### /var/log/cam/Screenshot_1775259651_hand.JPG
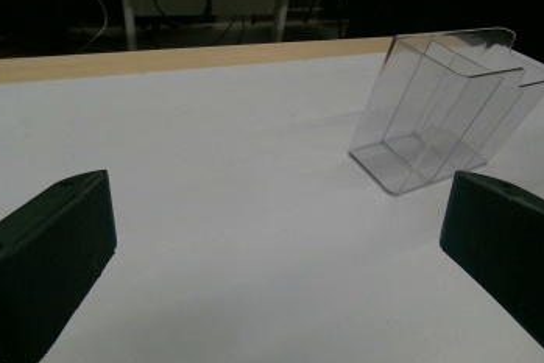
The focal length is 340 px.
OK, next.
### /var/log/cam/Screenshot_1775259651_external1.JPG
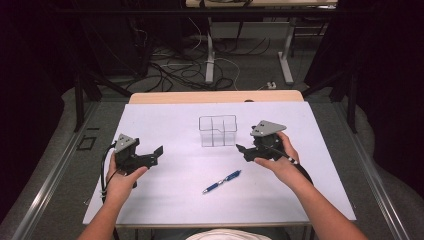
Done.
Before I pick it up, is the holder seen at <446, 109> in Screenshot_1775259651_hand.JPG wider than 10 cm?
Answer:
yes
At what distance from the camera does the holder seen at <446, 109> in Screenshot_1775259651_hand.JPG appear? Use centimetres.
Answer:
21.4 cm
